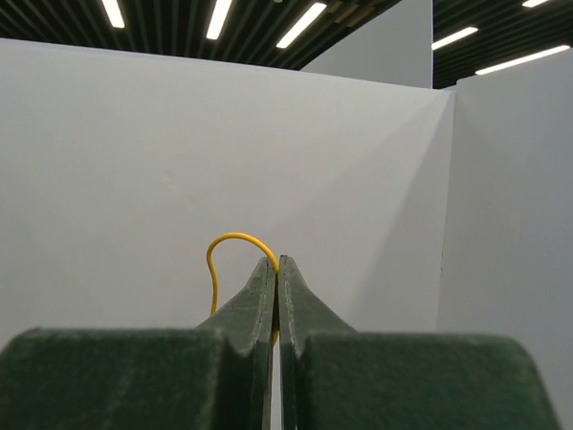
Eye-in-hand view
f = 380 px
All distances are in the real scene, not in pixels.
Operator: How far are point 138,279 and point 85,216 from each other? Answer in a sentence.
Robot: Between point 138,279 and point 85,216, the distance is 15.8 cm.
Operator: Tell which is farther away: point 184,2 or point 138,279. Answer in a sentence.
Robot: Between point 184,2 and point 138,279, the more distant from the lens is point 184,2.
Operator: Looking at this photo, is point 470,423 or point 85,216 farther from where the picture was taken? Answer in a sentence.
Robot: Of point 470,423 and point 85,216, the camera is farther from point 85,216.
